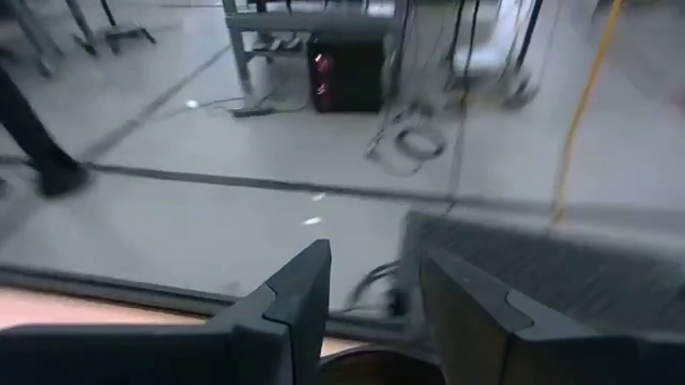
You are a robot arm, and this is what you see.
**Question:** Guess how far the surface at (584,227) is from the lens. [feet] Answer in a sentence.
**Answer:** In this image, the depth of the surface at (584,227) is roughly 5.1 ft.

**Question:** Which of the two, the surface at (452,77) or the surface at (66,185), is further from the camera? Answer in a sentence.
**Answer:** Depth comparison of the surface at (452,77) and the surface at (66,185): the farther is the surface at (452,77).

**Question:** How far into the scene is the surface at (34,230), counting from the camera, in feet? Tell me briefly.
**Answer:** The scene depth at the surface at (34,230) is 5.3 ft.

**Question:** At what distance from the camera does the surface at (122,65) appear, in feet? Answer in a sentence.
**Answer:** The range from the camera to the surface at (122,65) is 10.4 ft.

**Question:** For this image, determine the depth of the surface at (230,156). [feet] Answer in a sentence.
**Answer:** Seen from the camera, the surface at (230,156) lies at a depth of 6.7 ft.

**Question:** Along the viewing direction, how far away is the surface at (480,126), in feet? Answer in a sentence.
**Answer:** The photo places the surface at (480,126) at a depth of 7.4 ft.

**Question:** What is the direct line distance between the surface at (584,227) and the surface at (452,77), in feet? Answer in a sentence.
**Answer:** Taking depth into account, the surface at (584,227) and the surface at (452,77) are 5.1 ft apart.

